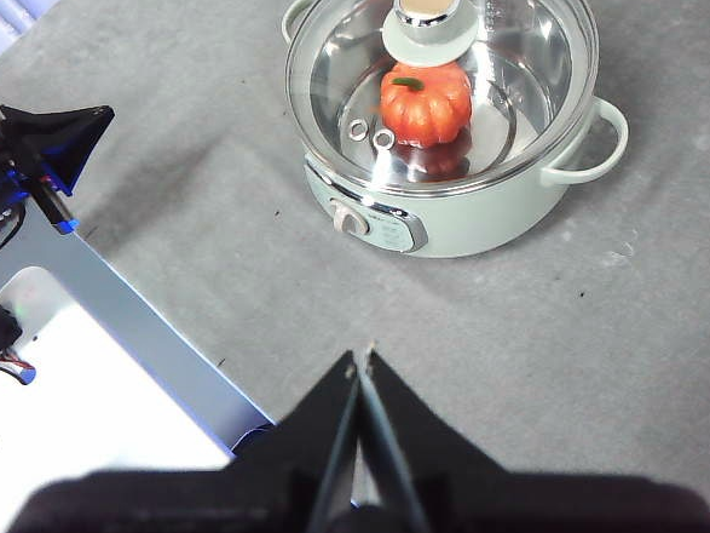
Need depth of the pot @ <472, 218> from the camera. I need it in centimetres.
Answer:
41.2 centimetres.
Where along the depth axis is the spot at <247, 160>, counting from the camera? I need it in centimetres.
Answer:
59.4 centimetres.
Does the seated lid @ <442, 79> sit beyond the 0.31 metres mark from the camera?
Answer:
Yep.
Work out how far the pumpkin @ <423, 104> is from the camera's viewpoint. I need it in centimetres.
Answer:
44.5 centimetres.
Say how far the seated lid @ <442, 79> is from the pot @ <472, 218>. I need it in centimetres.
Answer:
12.1 centimetres.
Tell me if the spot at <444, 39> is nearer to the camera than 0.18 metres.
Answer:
Nope.
